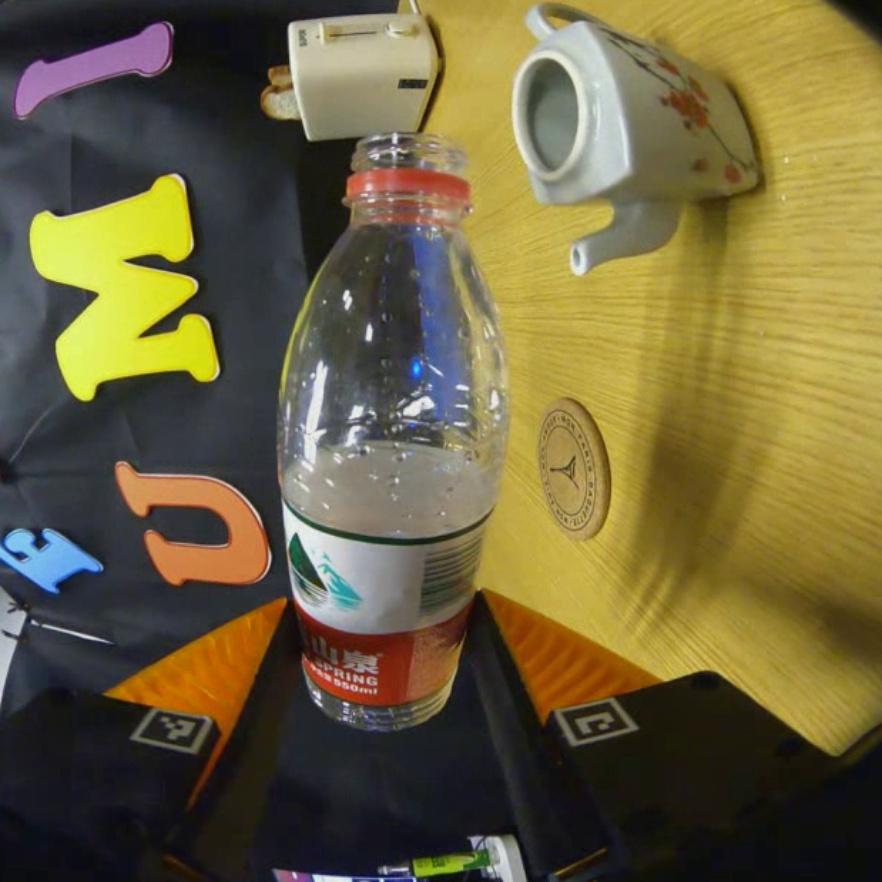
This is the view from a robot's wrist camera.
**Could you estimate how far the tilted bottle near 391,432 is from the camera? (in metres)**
0.096 m

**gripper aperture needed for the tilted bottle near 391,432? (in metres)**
0.053 m

